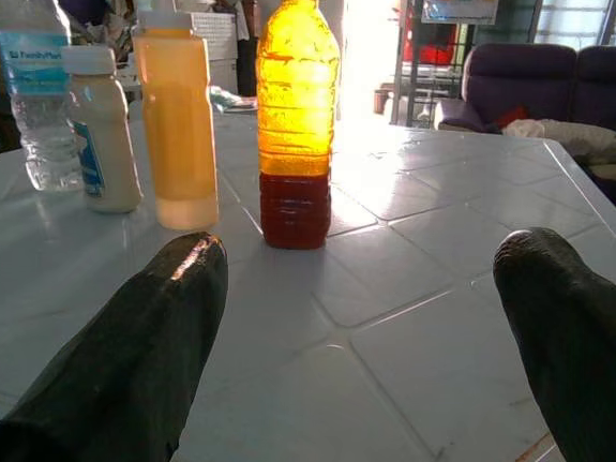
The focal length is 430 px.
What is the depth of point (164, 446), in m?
0.07
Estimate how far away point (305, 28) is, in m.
0.29
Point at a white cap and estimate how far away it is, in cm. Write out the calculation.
Pixel: (80, 59)
Edge pixels: (88, 46), (88, 74)
Apparent size = 74 - 46 = 28 px
Real size ≈ 2.1 cm
Distance from the camera = focal length · real size / apparent size = 430 · 2.1 / 28 = 32.2 cm
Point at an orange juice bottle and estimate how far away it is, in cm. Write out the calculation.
Pixel: (297, 66)
Edge pixels: (258, 115), (333, 115)
Apparent size = 333 - 258 = 75 px
Real size ≈ 5.4 cm
Distance from the camera = focal length · real size / apparent size = 430 · 5.4 / 75 = 31.0 cm
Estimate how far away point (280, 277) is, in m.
0.30
